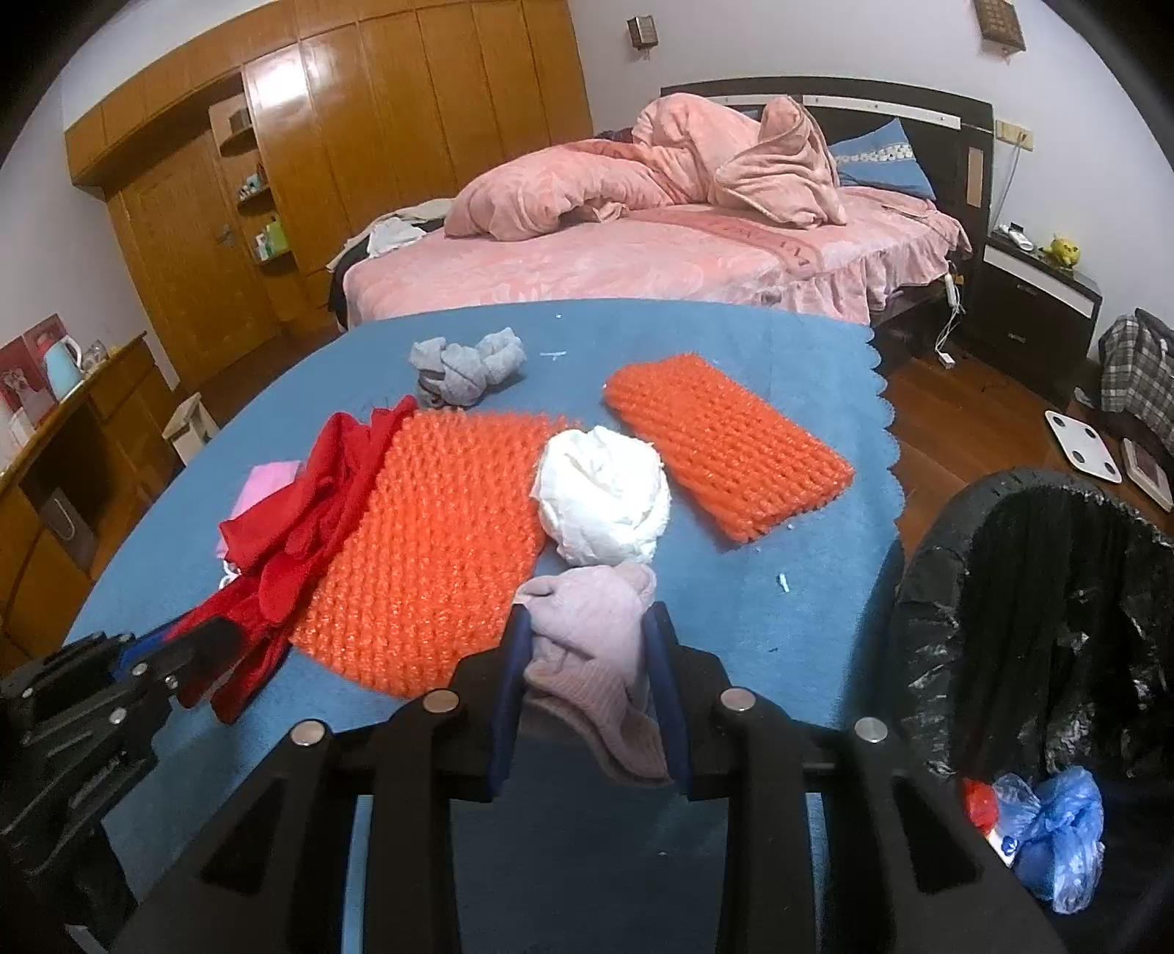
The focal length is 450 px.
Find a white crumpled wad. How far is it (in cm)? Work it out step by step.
Position in the image: (600, 505)
Edge pixels: (532, 496), (671, 496)
Apparent size = 671 - 532 = 139 px
Real size ≈ 5.2 cm
Depth = focal length · real size / apparent size = 450 · 5.2 / 139 = 16.8 cm
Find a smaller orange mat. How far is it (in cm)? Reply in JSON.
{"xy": [728, 456], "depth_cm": 18.3}
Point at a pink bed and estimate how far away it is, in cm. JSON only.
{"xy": [659, 257], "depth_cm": 64.4}
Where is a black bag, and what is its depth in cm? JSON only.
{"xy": [955, 515], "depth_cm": 13.8}
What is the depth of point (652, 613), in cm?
11.7
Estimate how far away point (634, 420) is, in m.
0.224
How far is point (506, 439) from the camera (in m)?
0.213
